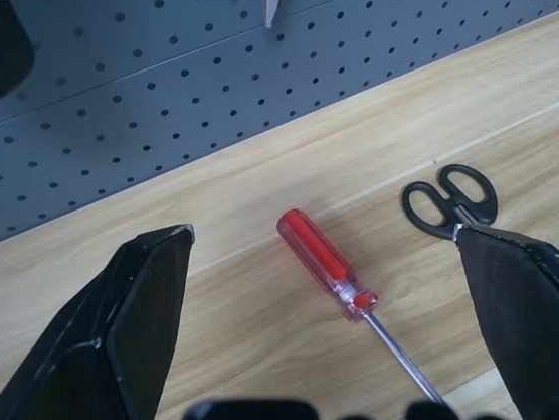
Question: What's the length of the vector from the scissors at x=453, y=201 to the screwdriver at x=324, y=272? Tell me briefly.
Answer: Best guess: 104 millimeters.

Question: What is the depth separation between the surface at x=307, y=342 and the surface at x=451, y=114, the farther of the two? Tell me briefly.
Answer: The surface at x=451, y=114 is farther by 79 millimeters.

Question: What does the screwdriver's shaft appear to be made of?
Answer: The shaft appears to be made of shiny metal.

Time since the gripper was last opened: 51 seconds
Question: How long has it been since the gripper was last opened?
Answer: 51 seconds

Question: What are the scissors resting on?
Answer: The scissors are on a light wood-grain tabletop.

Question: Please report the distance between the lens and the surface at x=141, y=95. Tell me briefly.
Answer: The surface at x=141, y=95 sits about 269 millimeters away.

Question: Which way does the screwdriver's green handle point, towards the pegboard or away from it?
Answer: The handle is red, not green, and it points towards the pegboard.

